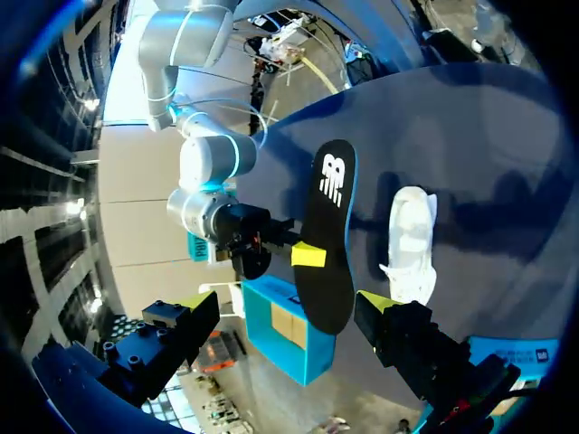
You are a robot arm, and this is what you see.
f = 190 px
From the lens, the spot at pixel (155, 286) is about 1866 millimetres away.
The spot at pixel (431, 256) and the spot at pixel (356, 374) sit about 473 millimetres from each other.
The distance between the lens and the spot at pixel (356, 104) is 441 millimetres.
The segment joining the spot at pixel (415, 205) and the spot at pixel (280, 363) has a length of 692 millimetres.
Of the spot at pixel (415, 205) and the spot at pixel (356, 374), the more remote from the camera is the spot at pixel (356, 374).
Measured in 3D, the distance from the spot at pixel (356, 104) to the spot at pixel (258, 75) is 2525 millimetres.
